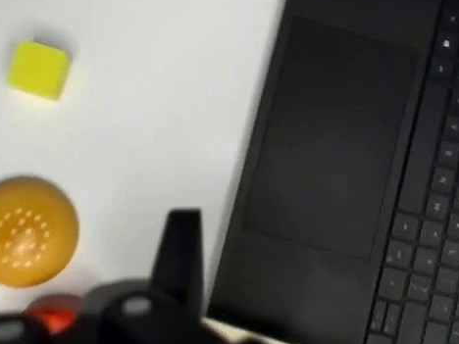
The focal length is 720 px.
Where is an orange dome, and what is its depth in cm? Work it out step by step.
Pixel: (24, 221)
Edge pixels: (21, 176), (21, 286)
Span in the image = 286 − 176 = 110 px
Actual span ≈ 7.0 cm
Depth = focal length × actual span / span in the image = 720 × 7.0 / 110 = 45.8 cm
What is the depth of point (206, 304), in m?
0.463
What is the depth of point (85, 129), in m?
0.476
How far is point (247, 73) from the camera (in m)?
0.491
